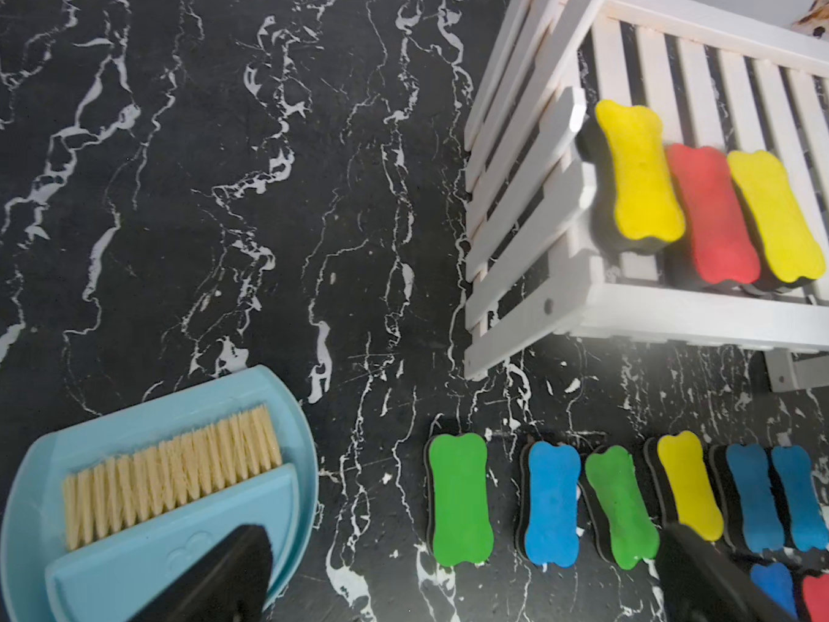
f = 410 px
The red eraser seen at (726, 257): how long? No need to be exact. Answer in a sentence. I make the red eraser seen at (726, 257) about 7 cm.
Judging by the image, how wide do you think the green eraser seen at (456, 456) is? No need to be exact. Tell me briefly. Best guess: 4 cm.
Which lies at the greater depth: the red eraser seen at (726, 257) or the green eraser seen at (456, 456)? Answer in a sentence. That would be the green eraser.
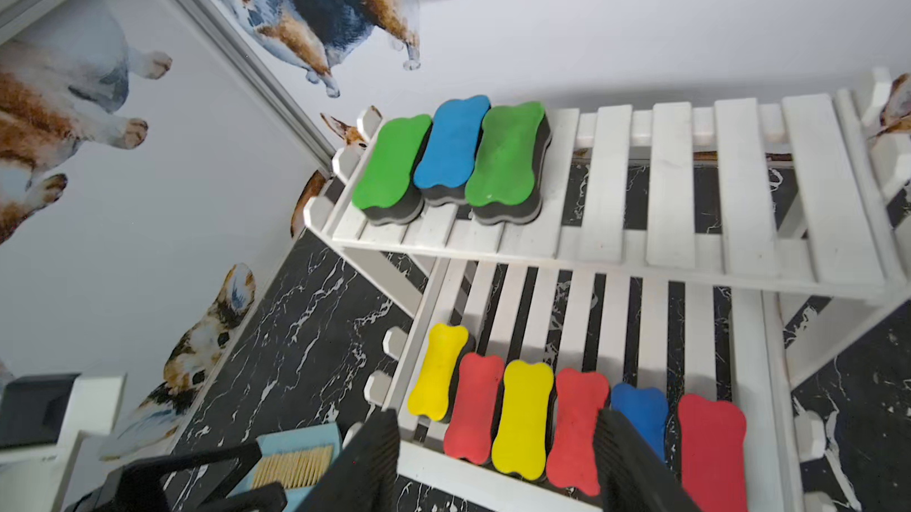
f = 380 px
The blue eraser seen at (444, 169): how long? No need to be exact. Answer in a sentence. I make the blue eraser seen at (444, 169) about 7 cm.
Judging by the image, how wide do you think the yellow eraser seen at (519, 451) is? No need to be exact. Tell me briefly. Best guess: 3 cm.
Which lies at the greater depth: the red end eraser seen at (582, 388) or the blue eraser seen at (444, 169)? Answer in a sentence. That would be the red end eraser.
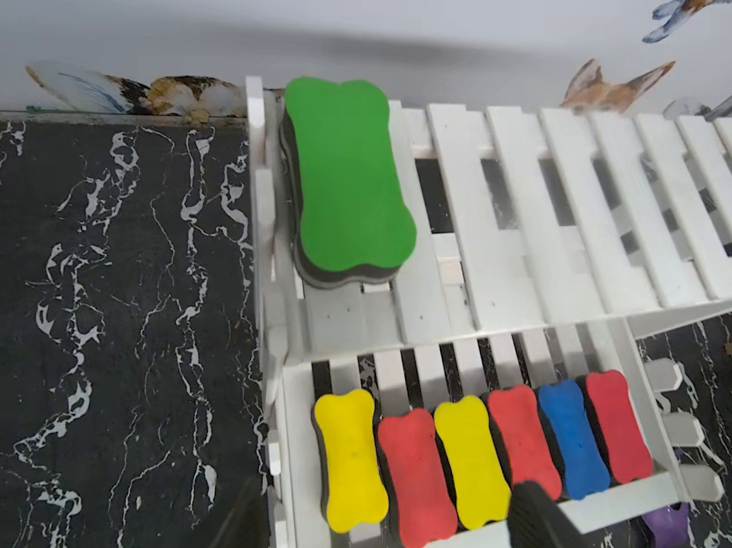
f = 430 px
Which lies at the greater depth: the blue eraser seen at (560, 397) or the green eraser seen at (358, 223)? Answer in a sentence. That would be the blue eraser.
